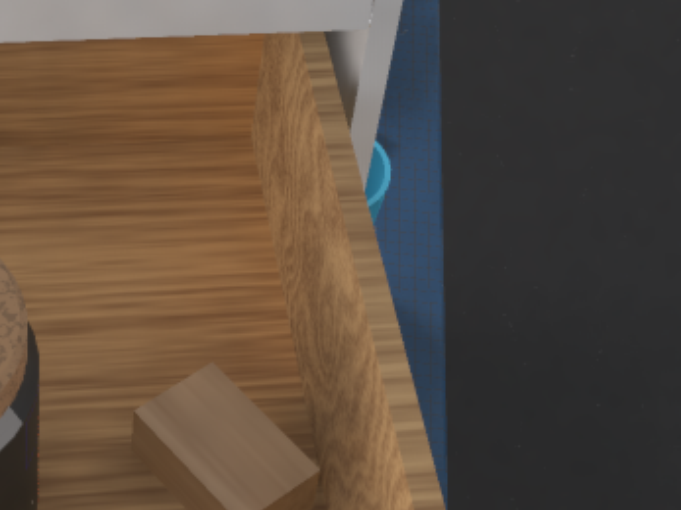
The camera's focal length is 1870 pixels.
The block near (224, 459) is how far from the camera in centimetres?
56.5
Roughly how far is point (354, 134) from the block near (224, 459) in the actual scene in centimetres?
10.9
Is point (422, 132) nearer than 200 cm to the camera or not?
yep
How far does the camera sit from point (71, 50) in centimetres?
63.5
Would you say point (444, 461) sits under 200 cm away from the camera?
yep
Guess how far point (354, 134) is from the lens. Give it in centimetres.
58.9
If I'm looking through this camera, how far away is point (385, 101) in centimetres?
109.7
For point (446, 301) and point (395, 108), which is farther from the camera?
point (446, 301)
